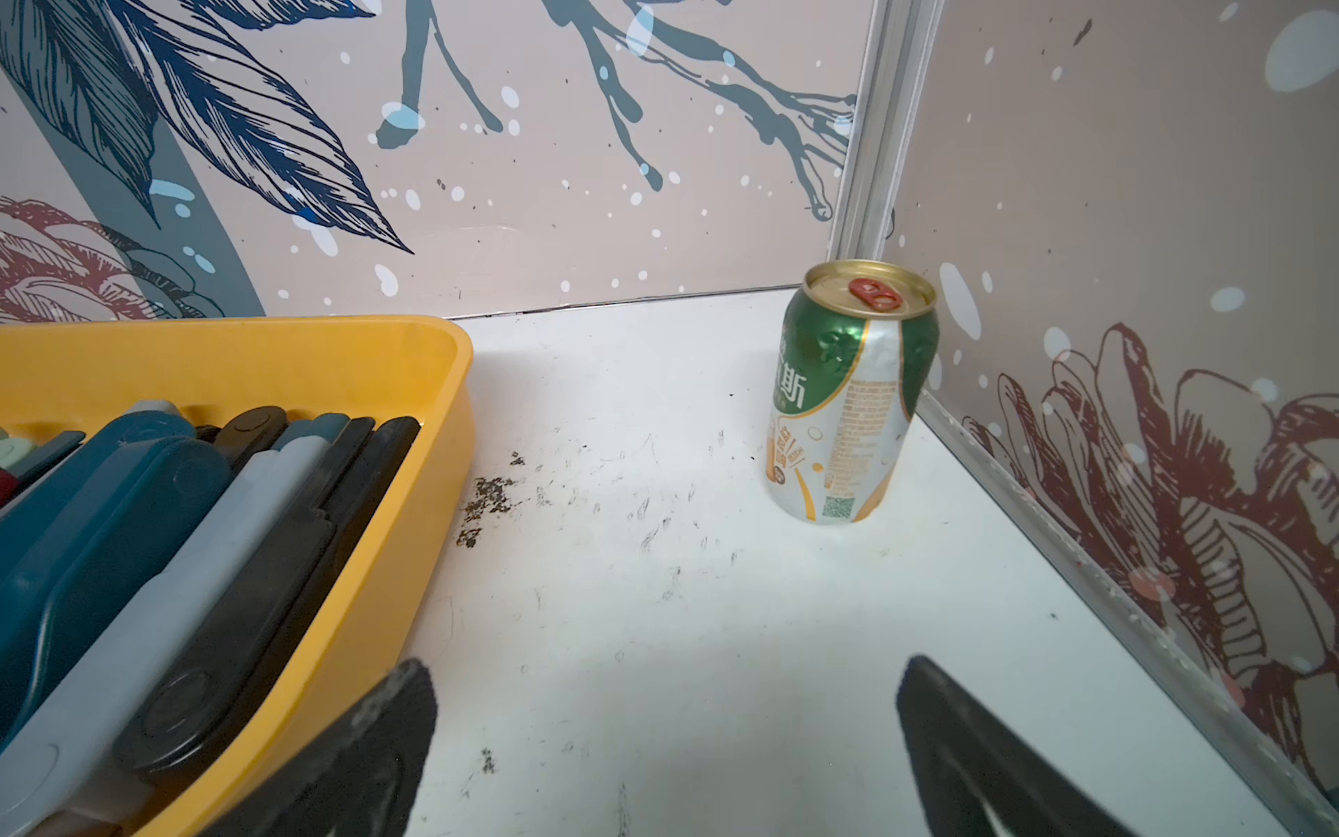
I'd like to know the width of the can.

Around 0.060 meters

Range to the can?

Around 0.183 meters

